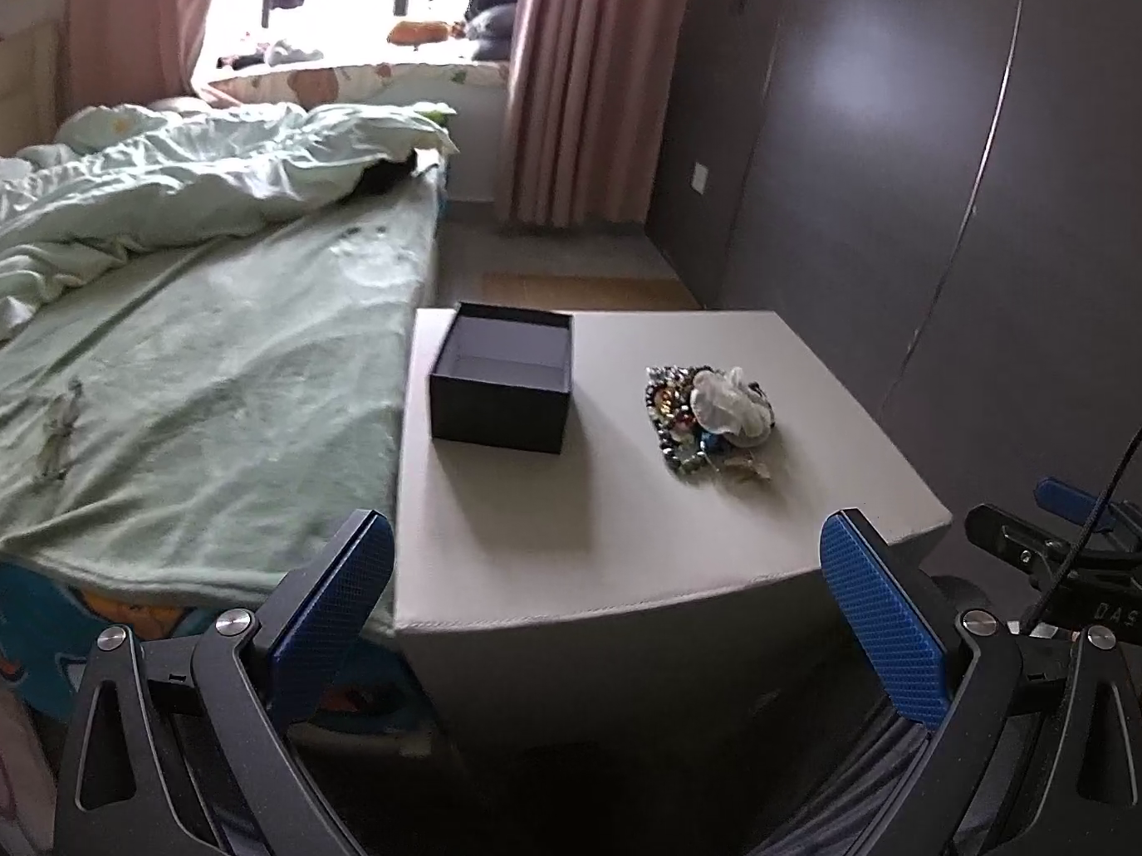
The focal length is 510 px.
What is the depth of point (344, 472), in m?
0.329
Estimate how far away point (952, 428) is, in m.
0.701
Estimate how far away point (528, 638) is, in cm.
27.1
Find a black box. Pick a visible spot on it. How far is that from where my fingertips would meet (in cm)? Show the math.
Where the fingertips would meet: at (602, 496), depth ≈ 13.1 cm
Black box: at (514, 398), depth ≈ 35.7 cm
Ahead = object depth − fingertip depth = 35.7 − 13.1 = 22.6 cm
Right of the fingertips ≈ -6.2 cm
Down from the fingertips ≈ -1.0 cm
Total distance = √(ahead² + right² + down²) = √(22.6² + (-6.2)² + (-1.0)²) = 23.5 cm
